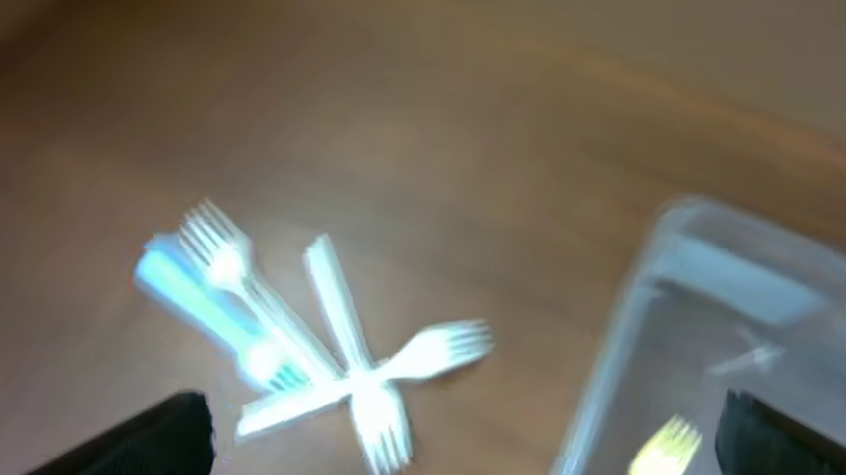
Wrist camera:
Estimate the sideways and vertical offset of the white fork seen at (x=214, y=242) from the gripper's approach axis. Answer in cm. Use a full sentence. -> The sideways and vertical offset from the gripper's axis to the white fork seen at (x=214, y=242) is 18.5 cm left and 10.5 cm down.
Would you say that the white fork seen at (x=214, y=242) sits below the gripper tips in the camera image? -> No.
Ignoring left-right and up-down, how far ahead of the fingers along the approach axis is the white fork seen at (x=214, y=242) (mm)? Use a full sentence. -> Along where the gripper points, the separation between its tips and the white fork seen at (x=214, y=242) is 270 mm.
